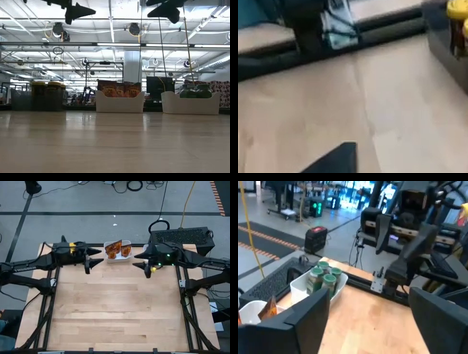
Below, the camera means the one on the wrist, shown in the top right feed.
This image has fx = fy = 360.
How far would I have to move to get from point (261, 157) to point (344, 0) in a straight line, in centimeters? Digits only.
40.1
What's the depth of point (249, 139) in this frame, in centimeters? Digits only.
58.0
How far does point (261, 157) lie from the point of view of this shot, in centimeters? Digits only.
54.9
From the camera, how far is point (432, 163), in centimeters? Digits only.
47.1
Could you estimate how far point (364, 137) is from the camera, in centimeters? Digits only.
53.1
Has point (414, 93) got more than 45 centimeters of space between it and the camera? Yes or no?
yes
